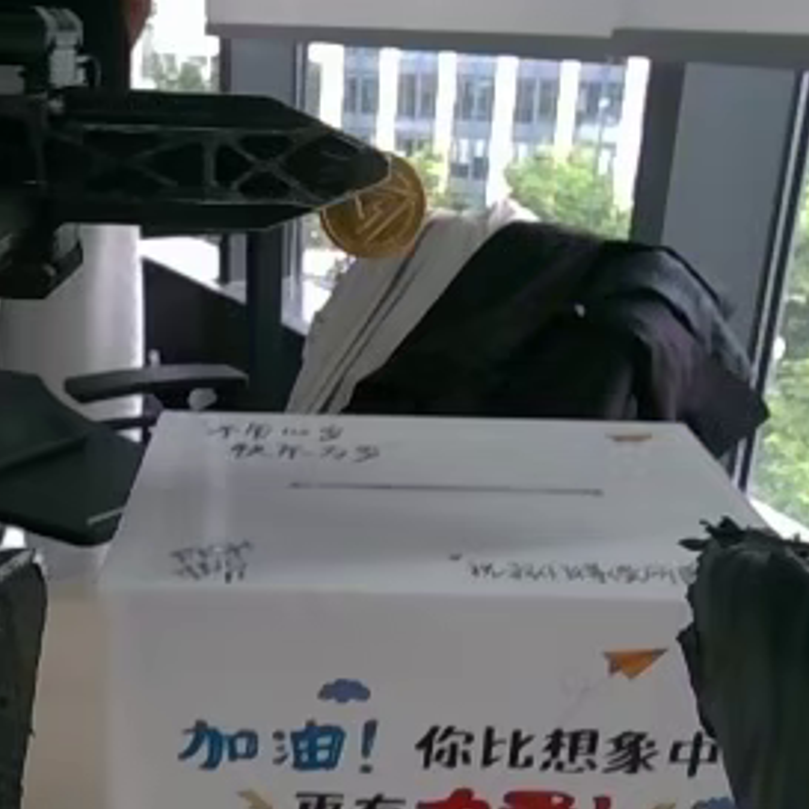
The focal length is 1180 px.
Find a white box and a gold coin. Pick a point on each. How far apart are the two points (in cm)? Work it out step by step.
White box: at (401, 703), depth: about 25.7 cm
Gold coin: at (380, 220), depth: about 26.1 cm
Gap across the image: about 10.7 cm
Depth gap = 26.1 - 25.7 = 0.4 cm
Straight-line distance = sqrt(gap across the image^2 + depth gap^2) = sqrt(10.7^2 + 0.4^2) = 10.7 cm
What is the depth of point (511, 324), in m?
0.942
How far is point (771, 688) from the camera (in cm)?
8.8
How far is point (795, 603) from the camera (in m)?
0.086
